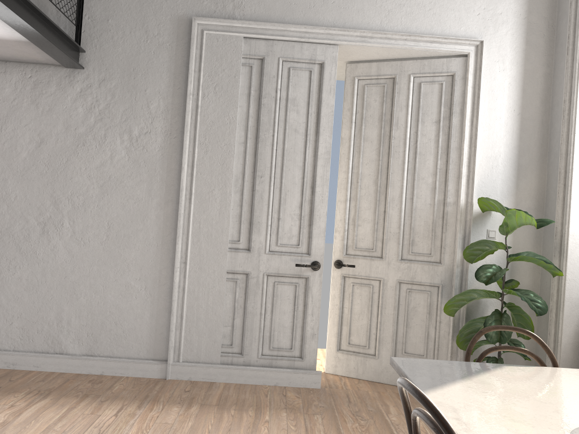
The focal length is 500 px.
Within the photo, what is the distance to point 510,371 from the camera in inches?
78.5

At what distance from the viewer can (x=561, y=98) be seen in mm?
4011

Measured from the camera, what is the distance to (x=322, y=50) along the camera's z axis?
413 centimetres

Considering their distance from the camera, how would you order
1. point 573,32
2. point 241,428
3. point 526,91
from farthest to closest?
point 526,91 → point 573,32 → point 241,428

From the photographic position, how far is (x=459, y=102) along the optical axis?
4.16m

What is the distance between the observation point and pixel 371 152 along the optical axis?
444cm

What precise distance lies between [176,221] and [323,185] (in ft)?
4.06

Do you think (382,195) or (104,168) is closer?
(104,168)

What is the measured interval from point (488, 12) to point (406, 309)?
257cm

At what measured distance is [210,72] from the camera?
13.4ft

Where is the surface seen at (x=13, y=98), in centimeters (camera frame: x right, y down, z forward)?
(-223, -99, 405)

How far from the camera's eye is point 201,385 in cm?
394

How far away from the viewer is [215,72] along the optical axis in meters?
4.09

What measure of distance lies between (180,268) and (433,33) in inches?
112

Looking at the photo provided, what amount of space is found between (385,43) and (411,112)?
62cm

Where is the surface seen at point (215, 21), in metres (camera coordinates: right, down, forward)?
(-0.60, -1.62, 4.06)

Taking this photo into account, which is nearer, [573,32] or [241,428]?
[241,428]

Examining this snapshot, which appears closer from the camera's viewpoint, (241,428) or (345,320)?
(241,428)

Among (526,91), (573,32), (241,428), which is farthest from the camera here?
(526,91)

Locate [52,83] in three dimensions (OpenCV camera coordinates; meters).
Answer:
(-1.92, -1.11, 4.06)

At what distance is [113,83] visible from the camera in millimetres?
4069

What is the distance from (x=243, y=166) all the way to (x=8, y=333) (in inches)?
91.5

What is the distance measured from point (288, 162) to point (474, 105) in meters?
1.60
